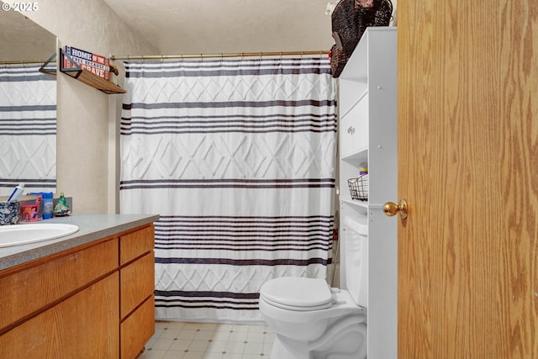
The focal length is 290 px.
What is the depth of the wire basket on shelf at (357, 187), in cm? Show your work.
Endpoints: (366, 174), (365, 201)
True size ≈ 14.9 cm
Size in the image = √((366 − 365)² + (201 − 174)²) = 27 px
Depth = focal length × true size ÷ size in the image = 290 × 14.9 ÷ 27 = 160.0 cm
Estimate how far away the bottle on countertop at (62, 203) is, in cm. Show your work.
Endpoints: (62, 192), (62, 216)
True size ≈ 14.8 cm
Size in the image = 216 − 192 = 24 px
Depth = focal length × true size ÷ size in the image = 290 × 14.8 ÷ 24 = 178.8 cm
